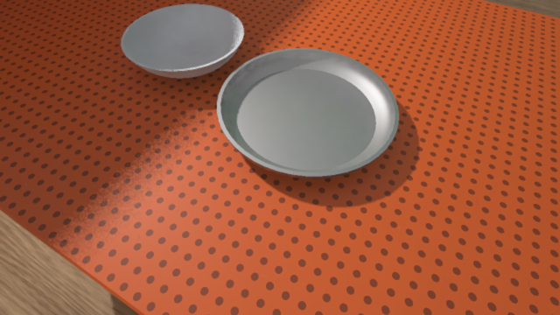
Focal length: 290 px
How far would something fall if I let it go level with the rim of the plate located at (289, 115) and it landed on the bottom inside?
17 mm
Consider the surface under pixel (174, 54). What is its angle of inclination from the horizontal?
0 deg
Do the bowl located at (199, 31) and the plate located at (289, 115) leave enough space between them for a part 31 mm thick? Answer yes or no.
No
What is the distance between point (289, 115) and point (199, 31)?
189 mm
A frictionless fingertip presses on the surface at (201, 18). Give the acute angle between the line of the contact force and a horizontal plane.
40 deg
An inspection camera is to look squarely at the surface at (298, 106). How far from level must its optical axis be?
90 deg
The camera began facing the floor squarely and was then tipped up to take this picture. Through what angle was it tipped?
36 deg
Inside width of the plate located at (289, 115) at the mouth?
173 mm
